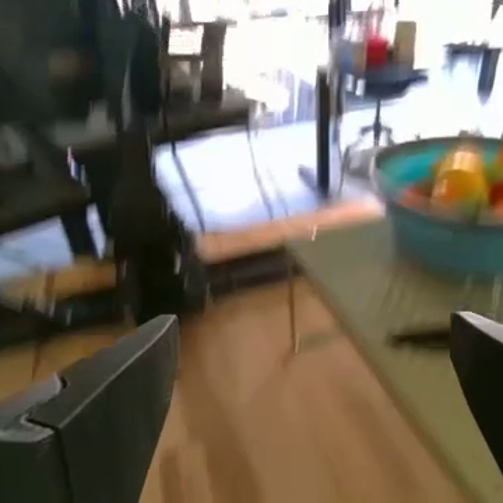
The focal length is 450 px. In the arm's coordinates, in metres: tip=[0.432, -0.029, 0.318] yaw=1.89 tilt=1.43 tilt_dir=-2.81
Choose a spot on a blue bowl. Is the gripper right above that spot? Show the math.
Blue bowl: at (458, 246)
Spot straight below the gripper: below the image
Gap right in the image ≈ 0.125 m
Gap up in the image ≈ 0.237 m
Image right, in the arm's axes = (cos(yaw), sin(yaw)) = (cos(1.89), sin(1.89)) = (-0.314, 0.949)
Image up, in the arm's axes = (-sin(yaw), cos(yaw)) = (-0.949, -0.314)
Move = gap right · image right + gap up · image up = 0.125 · (-0.314, 0.949) + 0.237 · (-0.949, -0.314) = (-0.264, 0.044) m
Goal = tip + move = (0.432, -0.029) + (-0.264, 0.044) = (0.168, 0.015) m
Distance to move = √((-0.264)² + 0.044²) = 0.268 m
Lined up (within 0.02 m)? 0.268 ≥ 0.02, so no
